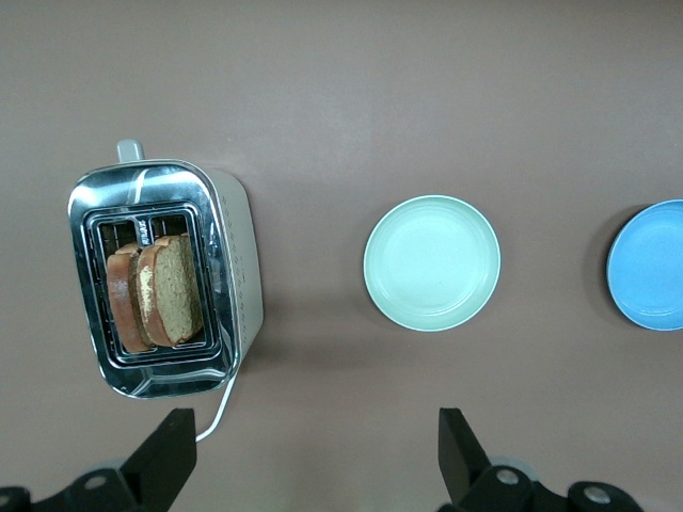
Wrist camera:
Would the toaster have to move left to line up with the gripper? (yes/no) no
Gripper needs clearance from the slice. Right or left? right
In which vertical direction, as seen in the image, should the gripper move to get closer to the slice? up
